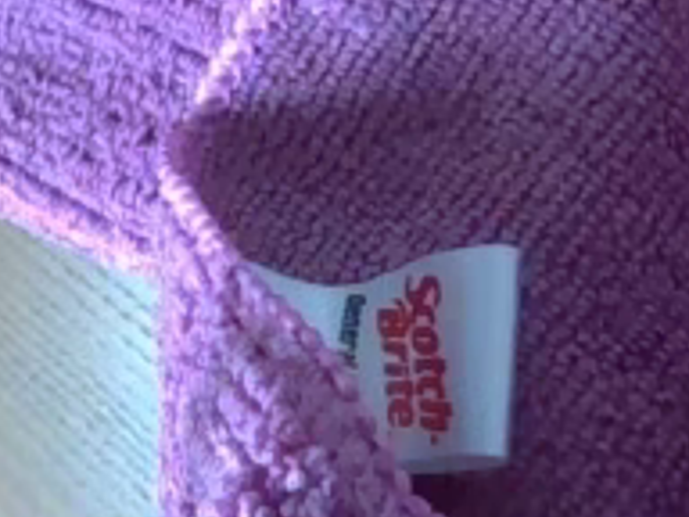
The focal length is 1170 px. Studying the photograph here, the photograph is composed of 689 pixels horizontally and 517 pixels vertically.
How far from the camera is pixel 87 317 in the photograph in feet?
0.75

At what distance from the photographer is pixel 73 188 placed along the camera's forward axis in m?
0.19

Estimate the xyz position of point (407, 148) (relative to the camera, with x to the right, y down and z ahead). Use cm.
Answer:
(0.6, -1.1, 12.0)

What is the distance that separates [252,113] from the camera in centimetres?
11.9

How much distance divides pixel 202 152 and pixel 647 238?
1.83 inches

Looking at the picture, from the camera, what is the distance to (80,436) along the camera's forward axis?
0.24 m

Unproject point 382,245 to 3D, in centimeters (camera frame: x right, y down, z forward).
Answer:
(0.3, -0.1, 11.9)

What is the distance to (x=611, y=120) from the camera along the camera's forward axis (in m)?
0.12

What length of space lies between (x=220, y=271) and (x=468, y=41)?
1.74 inches

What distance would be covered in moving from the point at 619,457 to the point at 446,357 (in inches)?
0.81

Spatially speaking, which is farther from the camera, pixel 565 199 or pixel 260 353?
pixel 565 199

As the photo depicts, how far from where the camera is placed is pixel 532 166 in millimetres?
121

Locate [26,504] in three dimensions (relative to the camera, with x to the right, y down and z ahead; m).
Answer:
(-0.073, 0.056, 0.257)

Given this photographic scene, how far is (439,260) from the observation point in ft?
0.39

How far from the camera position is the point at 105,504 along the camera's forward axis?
0.24 metres

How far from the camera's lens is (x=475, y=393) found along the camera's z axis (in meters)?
0.12

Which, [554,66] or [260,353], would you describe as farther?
[554,66]

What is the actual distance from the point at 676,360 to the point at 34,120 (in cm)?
11.1

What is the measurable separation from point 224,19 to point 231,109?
0.06 meters

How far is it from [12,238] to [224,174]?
0.13 m
